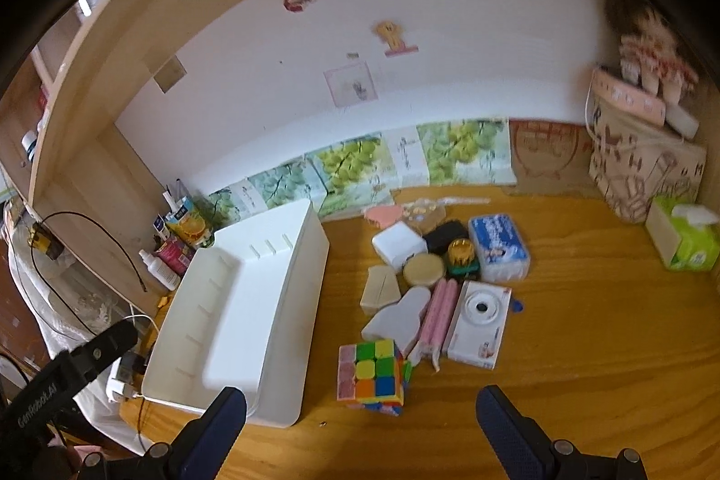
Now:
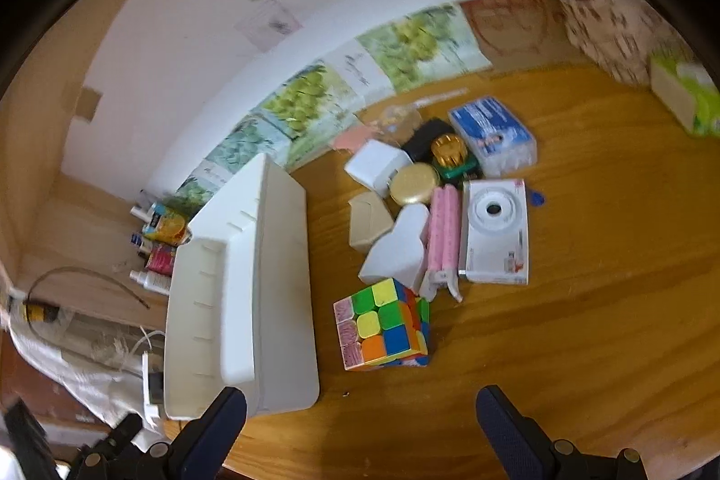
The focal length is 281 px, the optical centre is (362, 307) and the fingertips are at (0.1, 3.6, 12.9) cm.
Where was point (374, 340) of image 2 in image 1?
[367, 382]
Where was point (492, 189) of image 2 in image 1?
[485, 291]
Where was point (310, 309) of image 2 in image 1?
[309, 346]
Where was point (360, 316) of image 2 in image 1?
[360, 361]
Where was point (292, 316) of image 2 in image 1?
[295, 347]
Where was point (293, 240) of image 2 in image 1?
[311, 284]
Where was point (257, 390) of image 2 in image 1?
[256, 399]
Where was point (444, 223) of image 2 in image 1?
[440, 308]
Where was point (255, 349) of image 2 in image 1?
[265, 363]
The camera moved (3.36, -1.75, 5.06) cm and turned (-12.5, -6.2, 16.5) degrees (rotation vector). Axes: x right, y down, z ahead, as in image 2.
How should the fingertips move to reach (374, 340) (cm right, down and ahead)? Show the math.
In image 1: (367, 382)
Lens distortion: small
With the camera's turn undone = (367, 382) rotated by (12.5, 6.2, -16.5) degrees = (409, 312)
Disparity in x = 409 - 374 = 35 px
Pixels from centre = 409 - 362 = 47 px
Depth = (focal length × move right - pixels from centre × move ahead) / disparity = (281 × 3.36 - 47 × 5.06) / 35 = (944.16 - 237.82) / 35 = 706.34 / 35 = 20.2 cm
Right of the camera = (x - centre x) × depth / focal length = (374 - 362) × 20.2 / 281 = 0.9 cm
Down from the camera = (y - centre y) × depth / focal length = (340 - 307) × 20.2 / 281 = 2.4 cm
Offset = (right, down, depth) - fingertips = (0.9, 2.4, 20.2) - (0.1, 3.6, 12.9) = (0.8, -1.2, 7.3) cm
Between the fingers? no
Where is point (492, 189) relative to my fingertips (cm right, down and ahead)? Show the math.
In image 1: (485, 291)
Lens distortion: too large to triangulate
Depth ≈ 20.1 cm
Right of the camera ≈ 10.9 cm
Down from the camera ≈ -9.9 cm
Offset = (right, down, depth) - fingertips = (10.9, -9.9, 20.1) - (0.1, 3.6, 12.9) = (10.8, -13.5, 7.2) cm
Between the fingers? no
